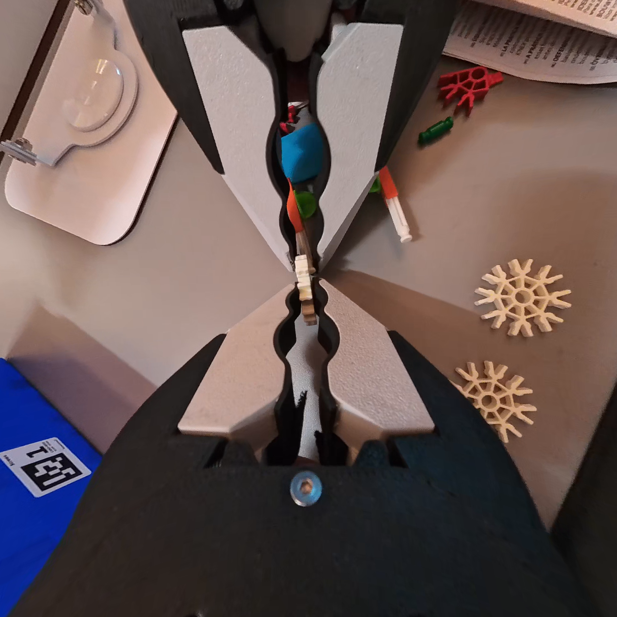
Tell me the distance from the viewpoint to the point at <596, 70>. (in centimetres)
13.0 cm.
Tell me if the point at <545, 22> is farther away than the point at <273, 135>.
Yes.
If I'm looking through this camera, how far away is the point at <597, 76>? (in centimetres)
12.8 cm.
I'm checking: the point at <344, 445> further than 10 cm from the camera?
Yes.
